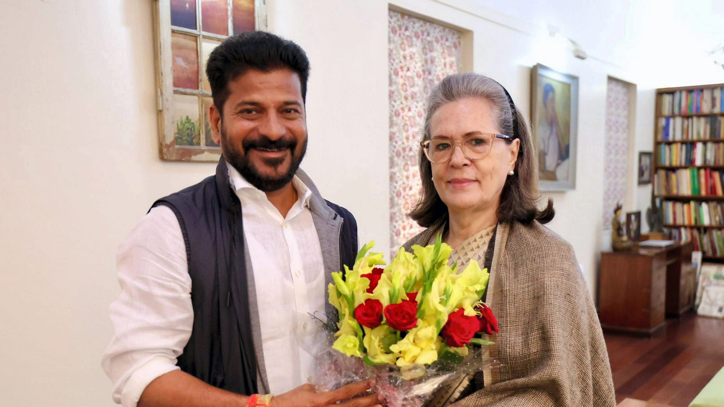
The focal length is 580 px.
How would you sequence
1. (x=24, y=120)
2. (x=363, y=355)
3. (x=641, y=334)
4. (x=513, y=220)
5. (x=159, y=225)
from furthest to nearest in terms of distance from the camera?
(x=641, y=334) > (x=24, y=120) > (x=513, y=220) > (x=159, y=225) > (x=363, y=355)

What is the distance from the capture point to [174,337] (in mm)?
1417

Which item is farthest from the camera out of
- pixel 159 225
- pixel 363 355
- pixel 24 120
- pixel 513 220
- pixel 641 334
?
pixel 641 334

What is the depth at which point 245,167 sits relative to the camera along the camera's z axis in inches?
62.2

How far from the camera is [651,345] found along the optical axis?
5.79 meters

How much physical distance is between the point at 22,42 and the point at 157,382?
154 centimetres

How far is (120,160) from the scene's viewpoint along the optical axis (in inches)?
97.9

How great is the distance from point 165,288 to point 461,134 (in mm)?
931

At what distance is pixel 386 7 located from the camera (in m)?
3.72

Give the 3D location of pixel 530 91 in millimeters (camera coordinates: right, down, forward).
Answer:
(1528, -1017, 5270)

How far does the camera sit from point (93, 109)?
2.39 meters

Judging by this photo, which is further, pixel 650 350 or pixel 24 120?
pixel 650 350

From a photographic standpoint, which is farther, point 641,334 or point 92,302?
point 641,334

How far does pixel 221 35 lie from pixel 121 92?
59 centimetres

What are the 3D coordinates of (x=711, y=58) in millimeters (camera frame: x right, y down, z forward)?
(4655, -1939, 7770)

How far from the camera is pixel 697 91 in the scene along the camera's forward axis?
765cm

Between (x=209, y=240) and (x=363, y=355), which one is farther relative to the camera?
(x=209, y=240)

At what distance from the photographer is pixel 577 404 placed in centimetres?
146

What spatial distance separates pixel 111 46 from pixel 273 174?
1293mm

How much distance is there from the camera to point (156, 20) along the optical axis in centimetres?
254

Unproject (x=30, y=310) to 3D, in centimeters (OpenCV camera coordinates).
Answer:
(-128, 41, 225)

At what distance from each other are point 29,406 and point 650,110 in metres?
7.97

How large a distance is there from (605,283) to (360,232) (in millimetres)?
3941
